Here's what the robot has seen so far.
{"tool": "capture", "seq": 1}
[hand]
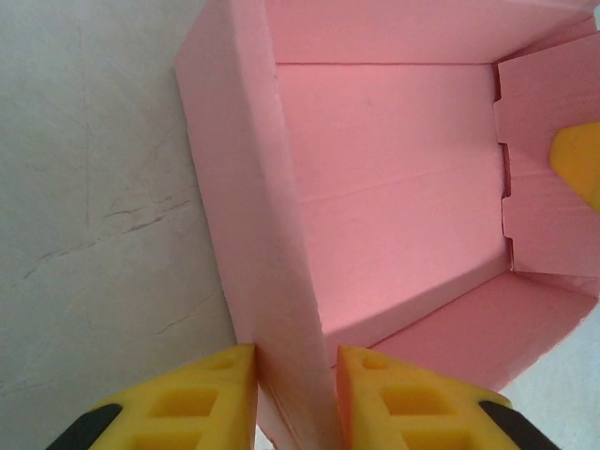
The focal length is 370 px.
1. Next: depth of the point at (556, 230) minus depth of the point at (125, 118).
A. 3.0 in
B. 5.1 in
A
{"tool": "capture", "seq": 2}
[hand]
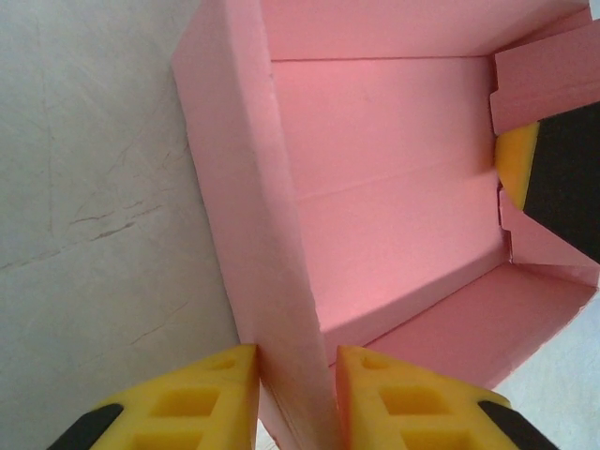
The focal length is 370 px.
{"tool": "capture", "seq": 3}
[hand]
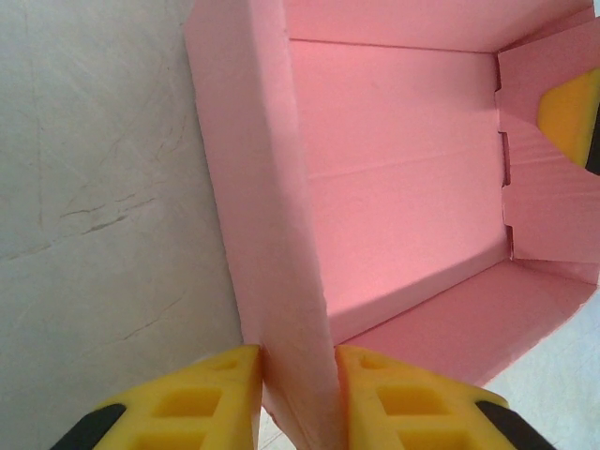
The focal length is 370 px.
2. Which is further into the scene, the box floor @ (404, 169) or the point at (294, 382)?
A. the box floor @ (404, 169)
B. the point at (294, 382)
A
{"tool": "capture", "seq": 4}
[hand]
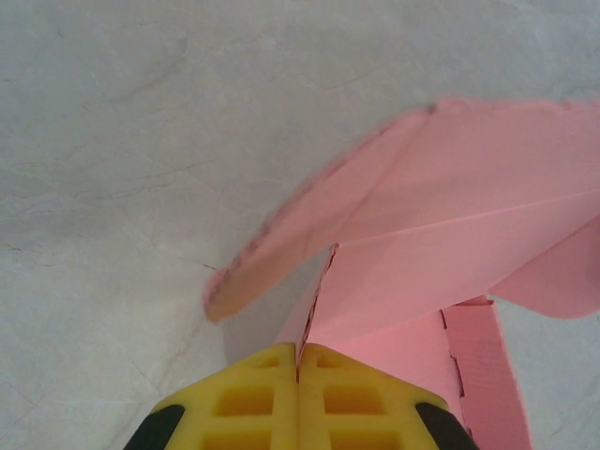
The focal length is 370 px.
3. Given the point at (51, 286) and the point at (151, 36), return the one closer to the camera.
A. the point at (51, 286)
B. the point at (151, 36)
A
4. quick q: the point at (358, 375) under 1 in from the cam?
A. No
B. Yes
A
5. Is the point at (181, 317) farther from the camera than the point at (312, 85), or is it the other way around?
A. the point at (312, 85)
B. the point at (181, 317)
A
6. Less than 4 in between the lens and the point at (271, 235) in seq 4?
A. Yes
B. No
B
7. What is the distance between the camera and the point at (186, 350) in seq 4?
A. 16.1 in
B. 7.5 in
B
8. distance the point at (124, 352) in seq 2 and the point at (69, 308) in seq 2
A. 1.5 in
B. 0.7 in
B
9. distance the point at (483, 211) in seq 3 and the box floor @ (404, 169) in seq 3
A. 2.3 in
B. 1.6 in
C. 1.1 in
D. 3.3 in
A
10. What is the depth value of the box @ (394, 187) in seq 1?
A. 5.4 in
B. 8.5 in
A
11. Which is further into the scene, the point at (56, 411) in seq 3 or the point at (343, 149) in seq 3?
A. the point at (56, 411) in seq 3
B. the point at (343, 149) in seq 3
B
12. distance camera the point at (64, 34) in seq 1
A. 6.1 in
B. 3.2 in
B
